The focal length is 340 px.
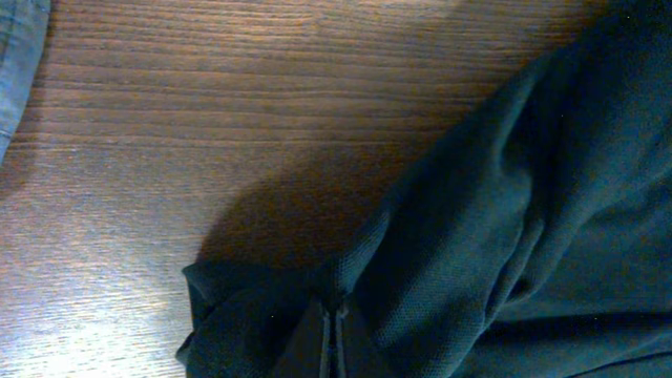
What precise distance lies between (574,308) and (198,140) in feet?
0.764

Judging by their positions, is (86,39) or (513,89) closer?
(86,39)

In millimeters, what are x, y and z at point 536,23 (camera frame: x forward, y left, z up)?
(184, -109, 91)

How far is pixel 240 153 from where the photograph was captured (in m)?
0.167

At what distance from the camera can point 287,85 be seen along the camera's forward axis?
0.543 ft

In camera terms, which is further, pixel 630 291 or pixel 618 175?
pixel 630 291

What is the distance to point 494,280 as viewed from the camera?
16.7 cm

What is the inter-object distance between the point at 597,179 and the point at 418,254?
0.354 ft

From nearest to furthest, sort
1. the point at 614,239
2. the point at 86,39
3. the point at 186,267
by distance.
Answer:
the point at 86,39 → the point at 186,267 → the point at 614,239

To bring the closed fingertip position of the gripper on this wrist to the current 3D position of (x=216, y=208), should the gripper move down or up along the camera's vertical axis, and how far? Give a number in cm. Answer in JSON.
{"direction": "up", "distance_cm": 2.4}

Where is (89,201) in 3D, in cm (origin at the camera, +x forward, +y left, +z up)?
(15.8, 11.6, -0.5)

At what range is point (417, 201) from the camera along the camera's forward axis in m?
0.161

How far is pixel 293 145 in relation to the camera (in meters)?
0.172

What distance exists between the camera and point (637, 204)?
0.194m

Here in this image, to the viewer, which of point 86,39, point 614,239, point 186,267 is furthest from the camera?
point 614,239

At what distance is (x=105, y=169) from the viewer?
0.515 feet

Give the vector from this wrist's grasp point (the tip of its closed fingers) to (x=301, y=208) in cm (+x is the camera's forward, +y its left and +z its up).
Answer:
(8.3, 1.7, 2.4)

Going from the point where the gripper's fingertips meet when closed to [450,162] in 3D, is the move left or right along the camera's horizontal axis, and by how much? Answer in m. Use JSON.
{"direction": "right", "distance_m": 0.057}

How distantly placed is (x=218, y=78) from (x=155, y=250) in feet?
0.295

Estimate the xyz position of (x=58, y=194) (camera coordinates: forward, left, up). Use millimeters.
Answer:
(155, 128, -2)

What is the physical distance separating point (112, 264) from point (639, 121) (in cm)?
27.1

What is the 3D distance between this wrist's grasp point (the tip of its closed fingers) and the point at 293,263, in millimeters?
91

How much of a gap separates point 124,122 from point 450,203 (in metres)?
0.154

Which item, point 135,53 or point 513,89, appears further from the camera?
point 513,89

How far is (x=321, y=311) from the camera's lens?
8.0 centimetres

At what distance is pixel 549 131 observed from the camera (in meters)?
0.182
